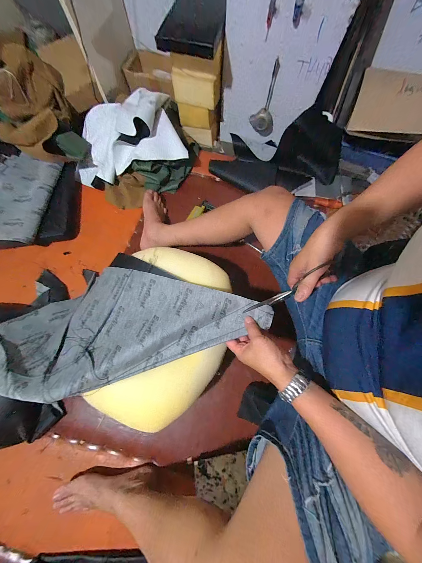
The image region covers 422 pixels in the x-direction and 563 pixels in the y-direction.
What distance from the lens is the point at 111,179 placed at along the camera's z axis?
770 mm

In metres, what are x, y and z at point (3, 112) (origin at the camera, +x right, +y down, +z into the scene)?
(-0.719, -0.586, 0.712)

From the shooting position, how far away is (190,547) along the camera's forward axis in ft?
1.018

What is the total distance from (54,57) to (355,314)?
1294mm

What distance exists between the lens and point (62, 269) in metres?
0.714

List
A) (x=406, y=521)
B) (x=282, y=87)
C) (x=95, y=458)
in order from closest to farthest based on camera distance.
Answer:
(x=406, y=521) < (x=95, y=458) < (x=282, y=87)

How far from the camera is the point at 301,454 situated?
31.8cm

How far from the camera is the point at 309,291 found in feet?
1.185

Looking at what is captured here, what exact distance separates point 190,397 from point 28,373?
1.217 ft

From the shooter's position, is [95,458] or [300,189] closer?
[95,458]

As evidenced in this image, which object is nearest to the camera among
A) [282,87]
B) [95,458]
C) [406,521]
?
[406,521]

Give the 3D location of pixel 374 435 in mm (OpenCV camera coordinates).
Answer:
(231, 218, 291)

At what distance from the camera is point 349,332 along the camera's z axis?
344mm

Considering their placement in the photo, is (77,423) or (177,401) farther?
(77,423)

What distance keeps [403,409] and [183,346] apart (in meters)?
0.355

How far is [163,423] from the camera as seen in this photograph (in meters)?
0.450

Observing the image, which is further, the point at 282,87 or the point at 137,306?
the point at 282,87

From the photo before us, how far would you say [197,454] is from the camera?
0.575 metres

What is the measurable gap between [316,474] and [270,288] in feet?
1.594

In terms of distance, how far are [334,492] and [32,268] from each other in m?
0.964

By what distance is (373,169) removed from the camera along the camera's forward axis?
31.65 inches

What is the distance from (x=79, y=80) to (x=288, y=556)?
4.478 ft

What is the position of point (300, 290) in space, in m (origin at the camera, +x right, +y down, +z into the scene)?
(0.161, 0.016, 0.369)
